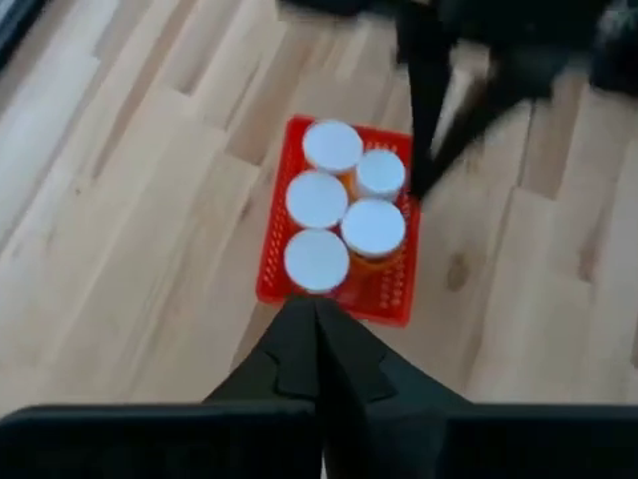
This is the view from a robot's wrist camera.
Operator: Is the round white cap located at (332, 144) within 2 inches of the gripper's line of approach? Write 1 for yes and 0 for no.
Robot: 1
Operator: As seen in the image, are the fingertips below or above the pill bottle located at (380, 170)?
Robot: below
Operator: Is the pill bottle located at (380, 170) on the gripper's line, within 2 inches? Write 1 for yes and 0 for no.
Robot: 0
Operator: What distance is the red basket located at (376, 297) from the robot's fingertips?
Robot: 8.6 inches
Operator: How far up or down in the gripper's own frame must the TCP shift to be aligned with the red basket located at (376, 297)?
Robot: 3.6 inches down
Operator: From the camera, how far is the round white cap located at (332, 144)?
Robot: 13.0 inches
